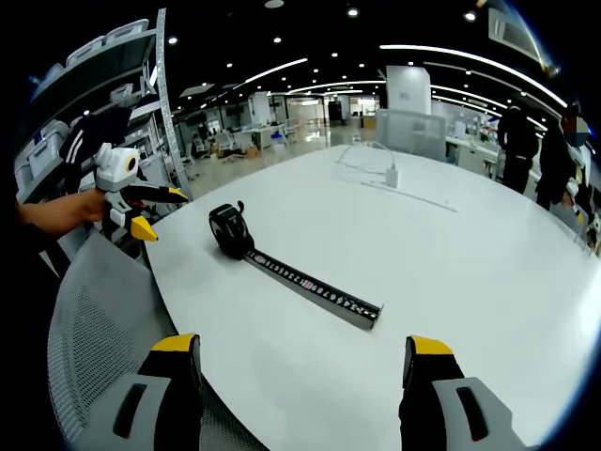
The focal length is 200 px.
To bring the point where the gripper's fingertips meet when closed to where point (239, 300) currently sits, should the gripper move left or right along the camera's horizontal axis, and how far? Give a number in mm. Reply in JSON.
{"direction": "left", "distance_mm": 94}

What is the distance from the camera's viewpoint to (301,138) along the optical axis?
4685 mm

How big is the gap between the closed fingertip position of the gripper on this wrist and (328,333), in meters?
0.103

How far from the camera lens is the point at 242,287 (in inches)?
11.07

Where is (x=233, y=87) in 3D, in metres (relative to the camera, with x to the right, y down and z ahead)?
(-1.954, -4.179, 4.138)

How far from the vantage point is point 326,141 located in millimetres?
4361

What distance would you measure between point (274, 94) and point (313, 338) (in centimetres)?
622.1

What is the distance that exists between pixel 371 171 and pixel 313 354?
24.43 inches

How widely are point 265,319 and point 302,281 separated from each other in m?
0.074

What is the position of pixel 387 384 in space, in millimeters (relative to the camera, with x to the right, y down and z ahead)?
(86, 150, 150)

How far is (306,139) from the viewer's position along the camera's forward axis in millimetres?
4625

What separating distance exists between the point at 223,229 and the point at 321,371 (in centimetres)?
25.7

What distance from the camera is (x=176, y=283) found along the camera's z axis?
29.7 centimetres

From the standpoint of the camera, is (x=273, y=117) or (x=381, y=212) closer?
(x=381, y=212)

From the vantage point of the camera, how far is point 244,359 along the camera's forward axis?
0.190 meters

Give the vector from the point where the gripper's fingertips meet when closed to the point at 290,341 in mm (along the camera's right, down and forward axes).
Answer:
(-19, 57, 82)

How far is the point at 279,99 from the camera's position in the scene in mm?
4726

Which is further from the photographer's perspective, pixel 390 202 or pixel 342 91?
pixel 342 91

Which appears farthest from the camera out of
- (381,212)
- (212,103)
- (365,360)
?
(212,103)

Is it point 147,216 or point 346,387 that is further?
point 147,216

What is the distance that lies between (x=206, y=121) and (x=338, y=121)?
12.412 feet

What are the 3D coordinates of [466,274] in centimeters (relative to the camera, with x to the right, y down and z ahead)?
(26.7, 6.1, 24.3)

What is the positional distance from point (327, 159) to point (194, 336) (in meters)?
0.844

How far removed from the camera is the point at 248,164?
3621 millimetres

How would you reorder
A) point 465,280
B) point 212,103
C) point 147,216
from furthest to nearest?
point 212,103, point 147,216, point 465,280

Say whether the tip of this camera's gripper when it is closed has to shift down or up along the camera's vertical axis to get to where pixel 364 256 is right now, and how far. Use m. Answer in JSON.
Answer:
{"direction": "up", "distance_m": 0.031}

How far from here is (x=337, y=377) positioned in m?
0.167
